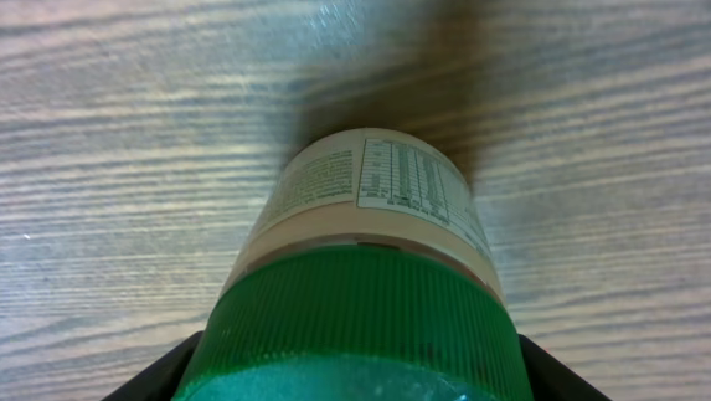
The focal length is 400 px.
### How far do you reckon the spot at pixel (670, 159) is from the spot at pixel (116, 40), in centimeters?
17.0 cm.

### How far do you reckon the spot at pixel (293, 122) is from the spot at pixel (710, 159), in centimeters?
12.6 cm.

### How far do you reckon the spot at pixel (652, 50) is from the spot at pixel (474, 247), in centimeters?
7.4 cm.

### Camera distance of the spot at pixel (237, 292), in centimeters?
7.6 cm.

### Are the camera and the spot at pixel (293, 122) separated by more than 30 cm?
No.

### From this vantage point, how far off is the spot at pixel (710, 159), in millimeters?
117 mm.

